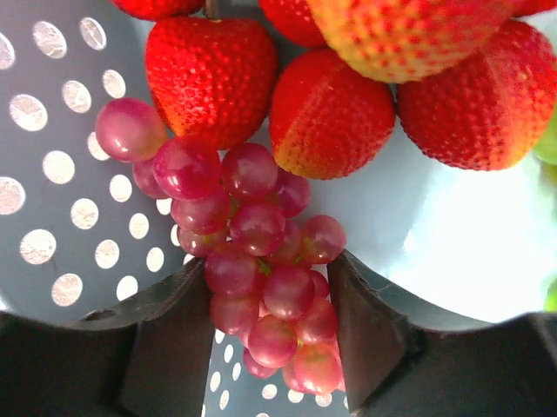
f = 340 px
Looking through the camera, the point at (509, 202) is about 0.119m away.
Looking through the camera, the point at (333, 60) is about 0.081m away.
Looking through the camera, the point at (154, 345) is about 0.067m away.
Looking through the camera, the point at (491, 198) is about 0.119m away.
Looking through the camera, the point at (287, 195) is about 0.112m away.
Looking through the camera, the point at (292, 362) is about 0.123m away.
